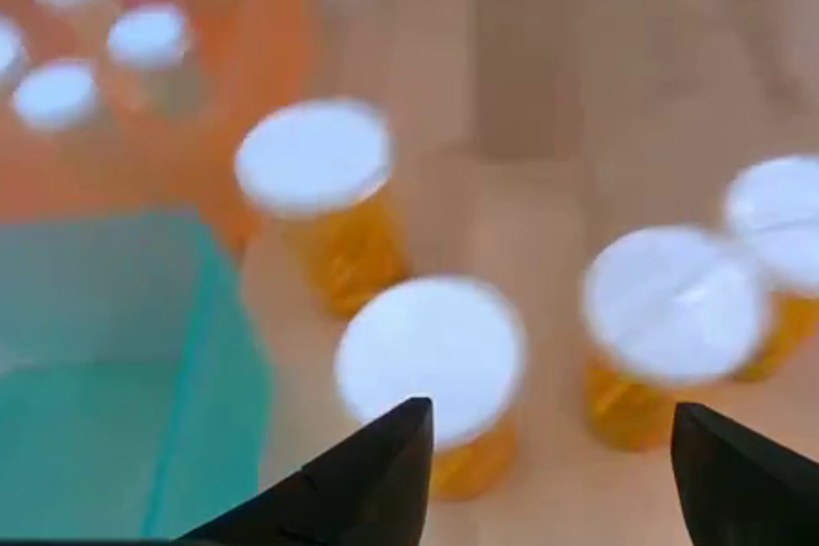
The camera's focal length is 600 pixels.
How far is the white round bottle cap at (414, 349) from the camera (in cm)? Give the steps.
Actual size ≈ 4.5 cm
Endpoints: (348, 325), (517, 387)
Size in pixels = √((517 - 348)² + (387 - 325)²) = 180 px
Distance from the camera = focal length · actual size / size in pixels = 600 · 4.5 / 180 = 15.0 cm
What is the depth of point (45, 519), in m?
0.194
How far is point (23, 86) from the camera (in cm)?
20.5
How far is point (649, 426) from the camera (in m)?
0.183
